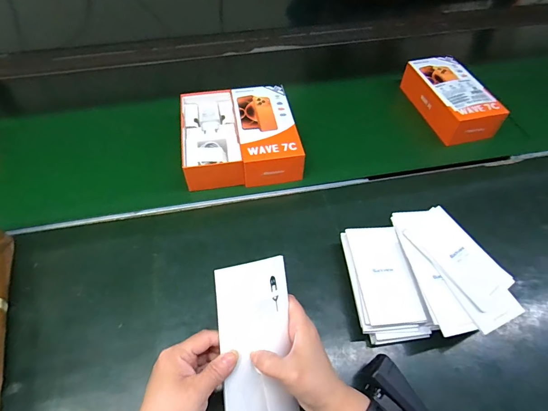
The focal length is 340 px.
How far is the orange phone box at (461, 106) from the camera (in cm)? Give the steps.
Endpoints: (408, 61), (487, 139)
Actual span ≈ 20.1 cm
Apparent span = √((487 - 408)² + (139 - 61)²) = 111 px
Depth = focal length · actual span / apparent span = 340 · 20.1 / 111 = 61.6 cm
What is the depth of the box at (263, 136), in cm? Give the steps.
Endpoints: (263, 86), (277, 184)
Actual span ≈ 16.1 cm
Apparent span = √((277 - 263)² + (184 - 86)²) = 99 px
Depth = focal length · actual span / apparent span = 340 · 16.1 / 99 = 55.3 cm
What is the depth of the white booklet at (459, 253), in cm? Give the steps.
Endpoints: (411, 214), (491, 295)
Actual span ≈ 13.6 cm
Apparent span = √((491 - 411)² + (295 - 214)²) = 114 px
Depth = focal length · actual span / apparent span = 340 · 13.6 / 114 = 40.6 cm
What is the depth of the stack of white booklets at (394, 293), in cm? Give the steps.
Endpoints: (374, 227), (400, 342)
Actual span ≈ 14.4 cm
Apparent span = √((400 - 374)² + (342 - 227)²) = 118 px
Depth = focal length · actual span / apparent span = 340 · 14.4 / 118 = 41.5 cm
